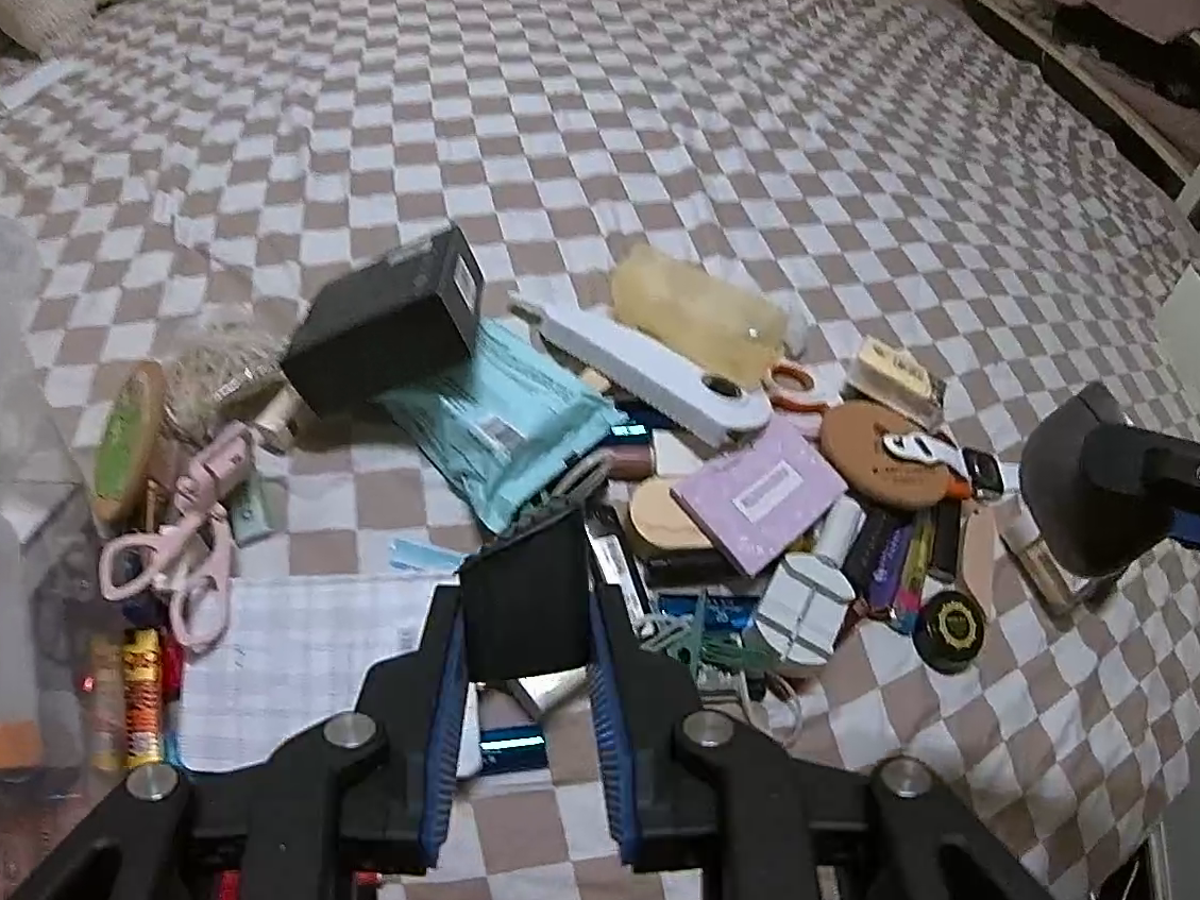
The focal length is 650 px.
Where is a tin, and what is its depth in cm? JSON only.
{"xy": [1071, 493], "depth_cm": 13.5}
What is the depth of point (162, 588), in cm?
28.8
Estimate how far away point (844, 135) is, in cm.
63.0
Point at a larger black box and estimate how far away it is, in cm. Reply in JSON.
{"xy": [390, 328], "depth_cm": 31.8}
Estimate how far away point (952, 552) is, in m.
0.35
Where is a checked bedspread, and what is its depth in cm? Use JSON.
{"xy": [528, 84], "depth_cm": 61.6}
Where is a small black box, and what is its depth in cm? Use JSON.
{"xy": [525, 588], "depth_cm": 10.7}
